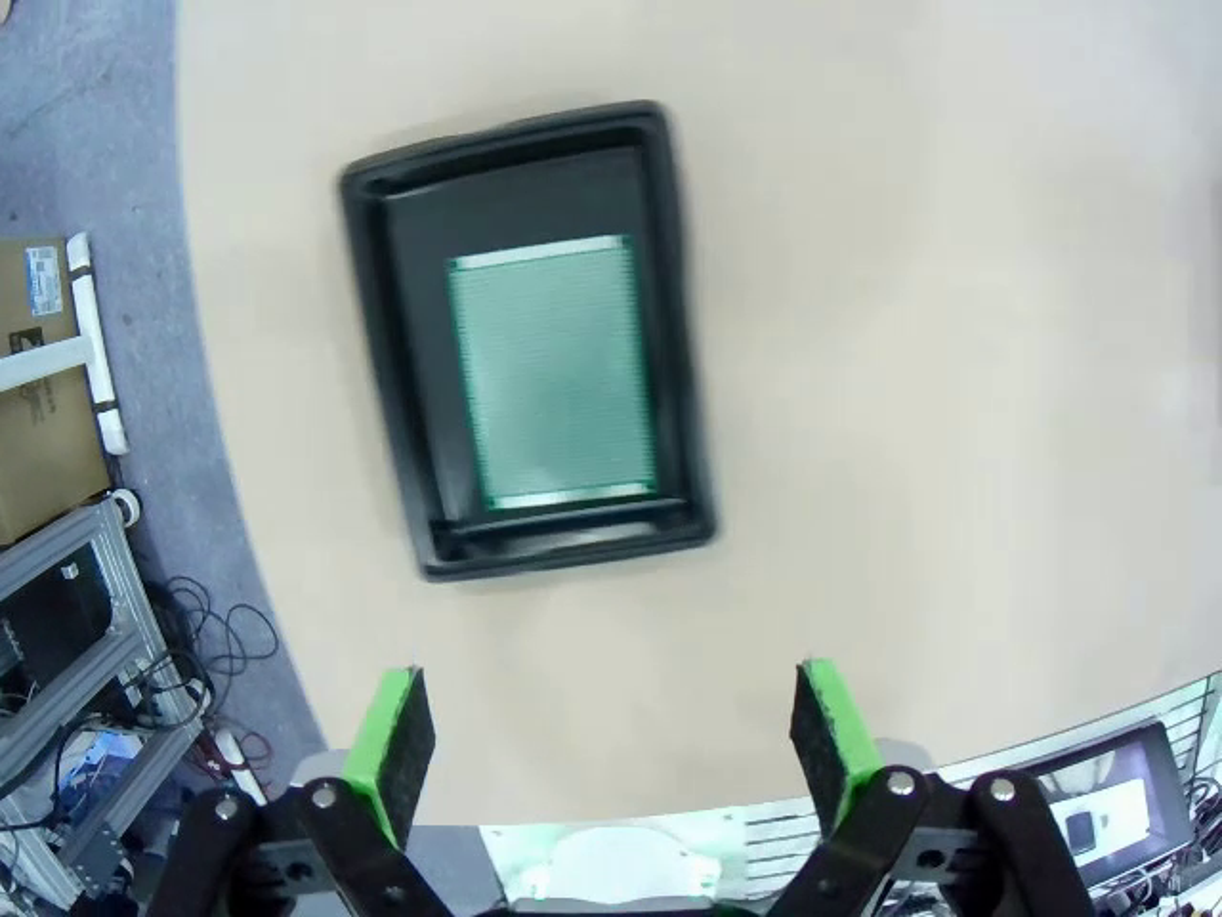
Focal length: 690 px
Question: check: width of the shallow black plastic tray located at (541,170) < 7 cm? Answer yes or no.
Answer: no

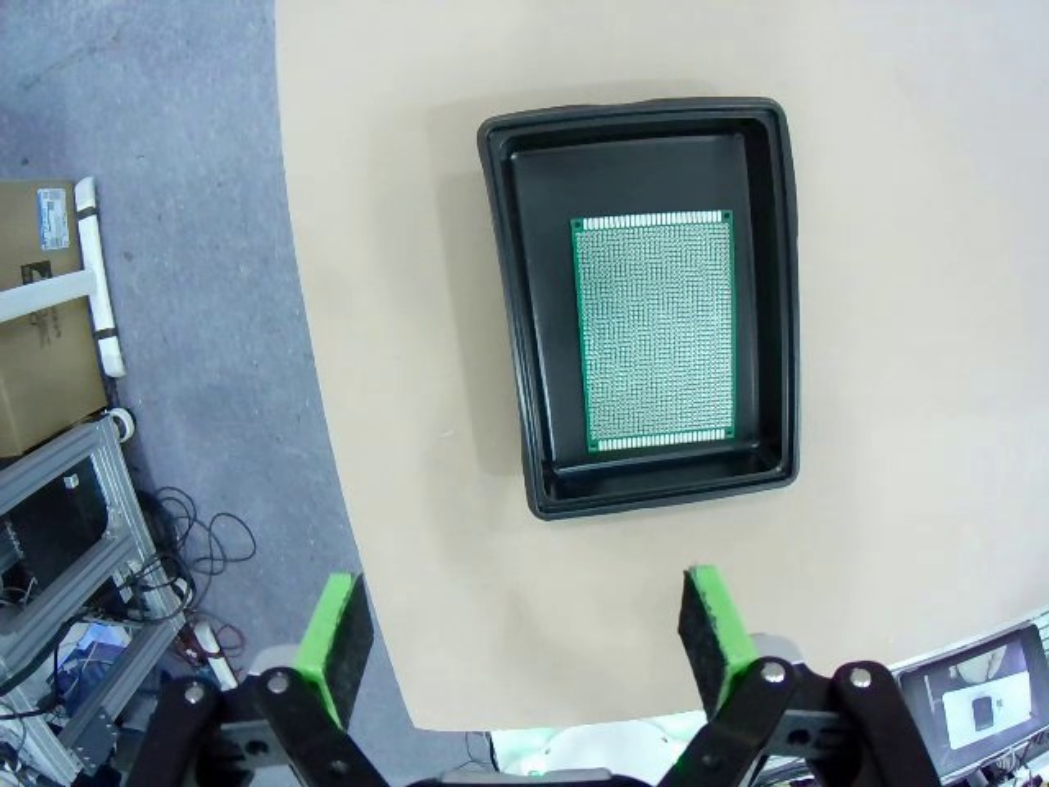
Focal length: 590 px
Question: check: width of the thin green dotted circuit board < 20 cm? Answer yes or no.
Answer: yes

